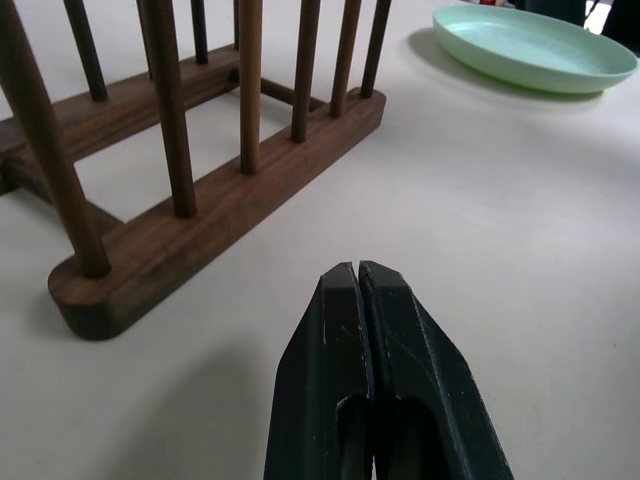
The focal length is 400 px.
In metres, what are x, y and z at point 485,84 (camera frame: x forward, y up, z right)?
(0.336, 0.136, 0.142)

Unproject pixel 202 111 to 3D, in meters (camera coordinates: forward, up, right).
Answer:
(0.241, 0.080, -0.072)

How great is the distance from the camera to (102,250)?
0.12 m

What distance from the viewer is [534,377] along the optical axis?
0.14 metres

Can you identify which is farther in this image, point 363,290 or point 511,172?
point 511,172

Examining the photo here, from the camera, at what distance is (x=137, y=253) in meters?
0.13

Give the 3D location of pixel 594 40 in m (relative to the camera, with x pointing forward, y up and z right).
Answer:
(0.396, 0.205, 0.279)

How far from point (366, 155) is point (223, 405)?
6.40 inches

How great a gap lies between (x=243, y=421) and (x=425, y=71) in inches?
12.68

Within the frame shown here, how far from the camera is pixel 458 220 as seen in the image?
0.20m

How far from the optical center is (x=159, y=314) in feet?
0.45

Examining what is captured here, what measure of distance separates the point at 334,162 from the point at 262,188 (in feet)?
0.22

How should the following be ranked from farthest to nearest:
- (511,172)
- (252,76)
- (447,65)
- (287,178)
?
(447,65)
(511,172)
(287,178)
(252,76)

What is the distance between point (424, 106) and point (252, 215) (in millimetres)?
182

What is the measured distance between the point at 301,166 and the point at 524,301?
115 millimetres

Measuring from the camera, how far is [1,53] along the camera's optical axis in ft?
0.25

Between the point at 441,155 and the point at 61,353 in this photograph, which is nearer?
the point at 61,353

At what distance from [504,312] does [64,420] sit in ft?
0.51

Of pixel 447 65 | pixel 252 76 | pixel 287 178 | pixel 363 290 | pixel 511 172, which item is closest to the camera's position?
pixel 363 290

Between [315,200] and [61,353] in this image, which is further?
[315,200]

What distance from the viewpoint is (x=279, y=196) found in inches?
7.16

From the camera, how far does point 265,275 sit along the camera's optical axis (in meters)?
0.16

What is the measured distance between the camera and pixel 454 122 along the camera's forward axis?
276 mm
